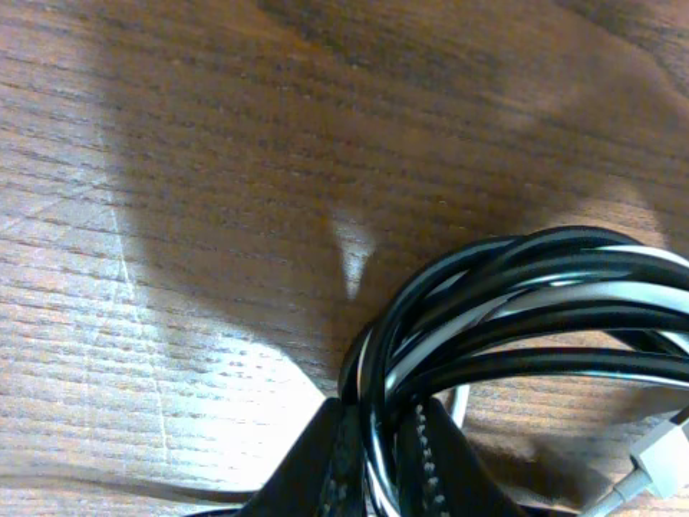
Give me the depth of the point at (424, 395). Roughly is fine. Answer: Roughly 8 centimetres.
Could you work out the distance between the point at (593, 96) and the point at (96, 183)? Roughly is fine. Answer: Roughly 9 centimetres.
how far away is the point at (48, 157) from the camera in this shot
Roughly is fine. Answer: Roughly 8 centimetres.
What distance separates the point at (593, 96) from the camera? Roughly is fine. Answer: Roughly 8 centimetres.
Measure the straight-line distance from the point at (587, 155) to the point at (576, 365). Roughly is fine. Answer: Roughly 4 centimetres.
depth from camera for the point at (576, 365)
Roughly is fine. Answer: Roughly 7 centimetres.
